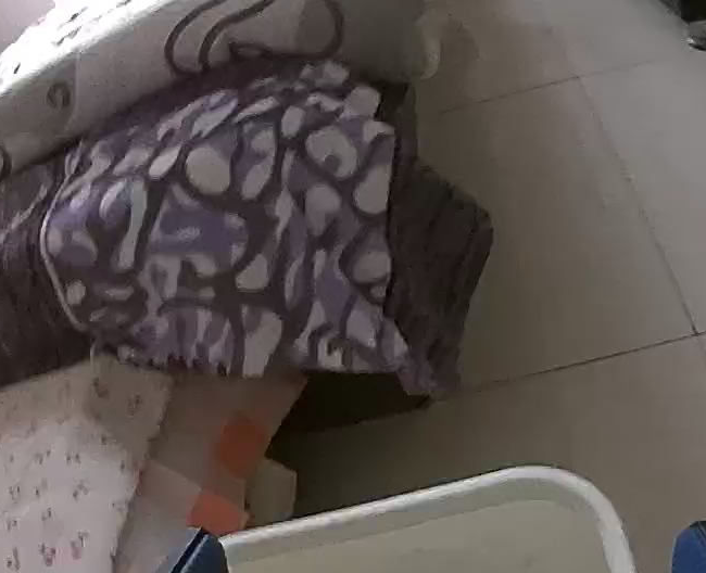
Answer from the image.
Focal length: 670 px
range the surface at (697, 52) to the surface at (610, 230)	0.464 metres
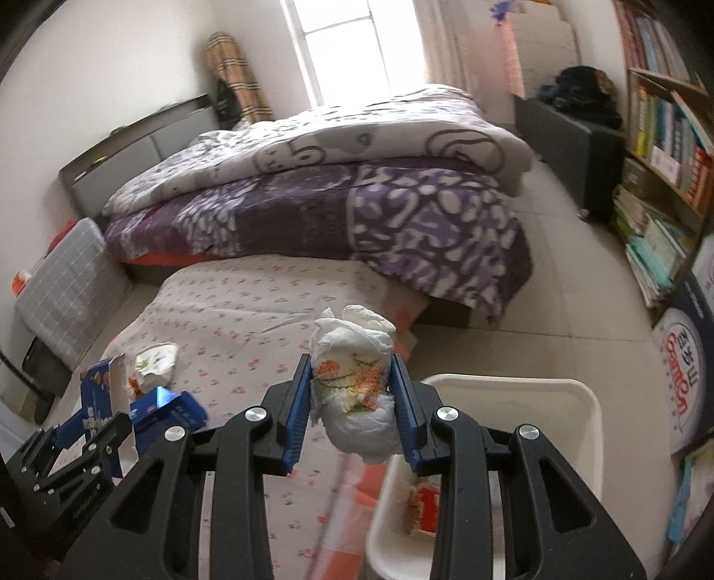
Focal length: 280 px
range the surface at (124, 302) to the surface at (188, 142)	1.346 metres
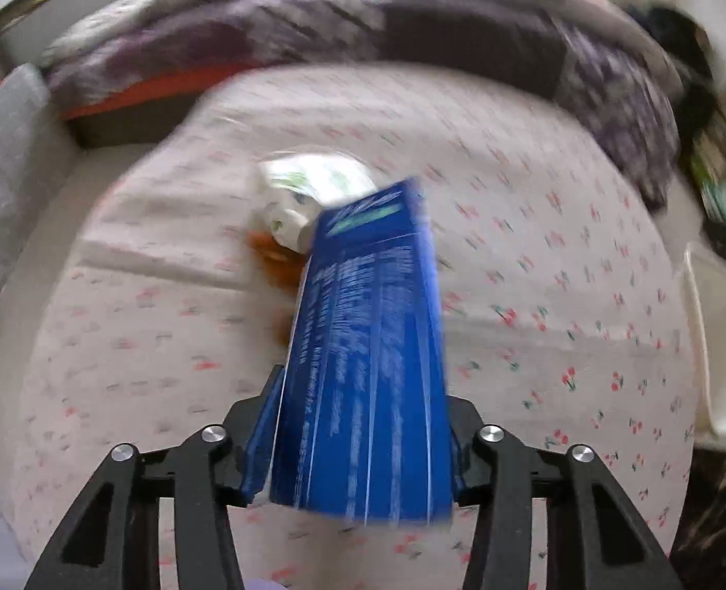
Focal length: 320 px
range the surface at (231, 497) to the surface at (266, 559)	0.130 metres
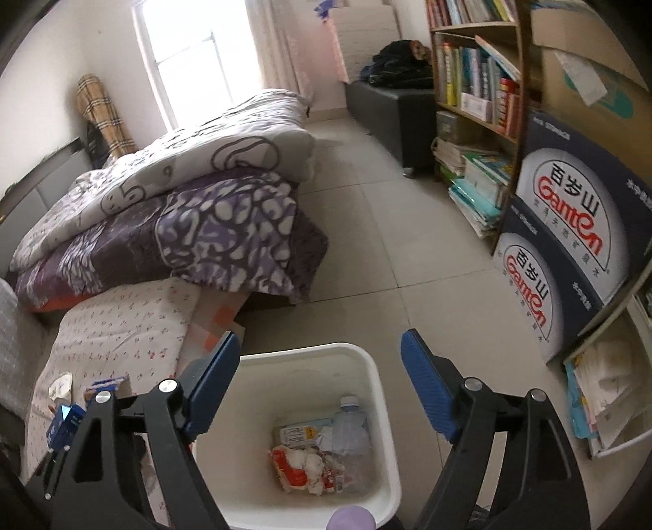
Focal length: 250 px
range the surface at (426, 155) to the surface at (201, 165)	0.868 metres
